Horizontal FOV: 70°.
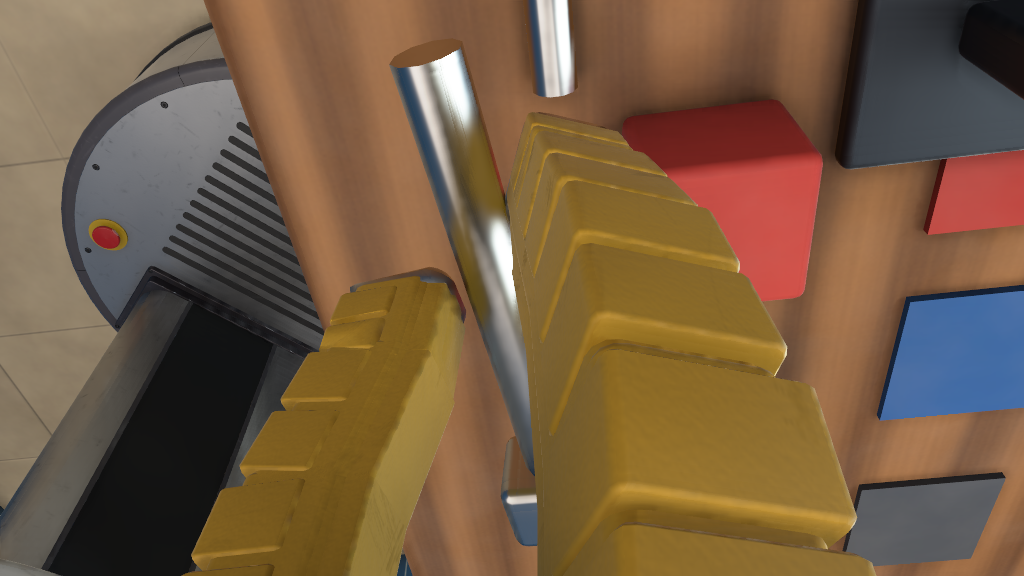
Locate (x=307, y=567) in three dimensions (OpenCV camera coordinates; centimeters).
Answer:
(-2.6, 3.6, 9.4)

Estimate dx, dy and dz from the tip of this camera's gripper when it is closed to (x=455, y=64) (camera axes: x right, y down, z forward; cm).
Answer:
(-1.1, -3.4, -2.8)

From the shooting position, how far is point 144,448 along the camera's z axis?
0.814 metres

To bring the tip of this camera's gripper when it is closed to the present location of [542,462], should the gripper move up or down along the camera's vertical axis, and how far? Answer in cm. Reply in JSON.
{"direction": "down", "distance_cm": 1.7}

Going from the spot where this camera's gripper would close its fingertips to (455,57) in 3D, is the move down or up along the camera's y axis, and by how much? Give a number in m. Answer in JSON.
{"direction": "up", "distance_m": 0.035}

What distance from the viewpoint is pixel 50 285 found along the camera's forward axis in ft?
4.274

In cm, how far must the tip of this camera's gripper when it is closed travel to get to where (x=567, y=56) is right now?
12.8

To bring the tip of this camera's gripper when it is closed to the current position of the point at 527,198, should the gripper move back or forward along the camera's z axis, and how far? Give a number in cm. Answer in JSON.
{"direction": "back", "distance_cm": 4.1}

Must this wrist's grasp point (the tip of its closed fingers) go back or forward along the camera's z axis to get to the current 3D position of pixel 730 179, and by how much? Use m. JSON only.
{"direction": "forward", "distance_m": 0.091}

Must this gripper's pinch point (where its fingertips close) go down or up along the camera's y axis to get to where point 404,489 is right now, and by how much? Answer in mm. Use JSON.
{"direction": "down", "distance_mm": 31}

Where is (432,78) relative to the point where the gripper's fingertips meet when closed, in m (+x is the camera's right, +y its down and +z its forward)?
(-0.014, -0.031, -0.029)

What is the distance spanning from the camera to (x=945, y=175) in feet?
0.926

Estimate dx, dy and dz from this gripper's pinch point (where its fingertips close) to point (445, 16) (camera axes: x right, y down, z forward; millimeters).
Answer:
(-25, -91, 107)

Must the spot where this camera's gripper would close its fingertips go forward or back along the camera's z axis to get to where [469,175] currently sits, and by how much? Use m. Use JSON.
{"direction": "back", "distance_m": 0.019}

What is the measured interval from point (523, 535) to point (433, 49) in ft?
0.360

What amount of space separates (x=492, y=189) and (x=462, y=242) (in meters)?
0.011

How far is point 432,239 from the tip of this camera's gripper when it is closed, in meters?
0.165

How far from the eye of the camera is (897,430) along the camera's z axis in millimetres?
375

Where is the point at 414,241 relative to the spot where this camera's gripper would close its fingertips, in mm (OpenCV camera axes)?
(-42, -19, 161)
